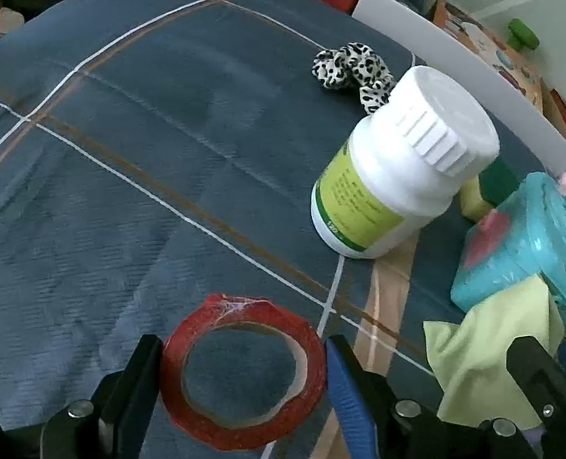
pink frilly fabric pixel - Pink frilly fabric not found
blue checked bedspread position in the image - [84, 181]
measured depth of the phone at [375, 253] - Phone not found
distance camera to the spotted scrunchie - 23.2 cm
